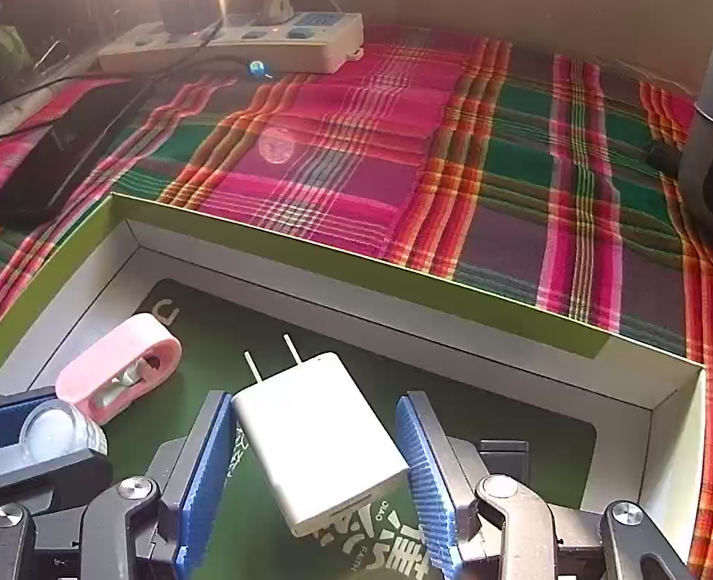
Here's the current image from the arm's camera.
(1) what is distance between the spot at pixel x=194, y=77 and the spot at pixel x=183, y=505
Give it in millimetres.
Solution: around 329 mm
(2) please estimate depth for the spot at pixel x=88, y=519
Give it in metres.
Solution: around 0.062 m
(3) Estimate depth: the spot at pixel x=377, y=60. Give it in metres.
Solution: around 0.305 m
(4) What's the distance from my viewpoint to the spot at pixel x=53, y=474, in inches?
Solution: around 3.8 in
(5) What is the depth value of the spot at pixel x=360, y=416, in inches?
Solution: around 4.2 in
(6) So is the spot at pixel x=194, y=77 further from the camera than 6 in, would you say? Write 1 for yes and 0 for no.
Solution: 1
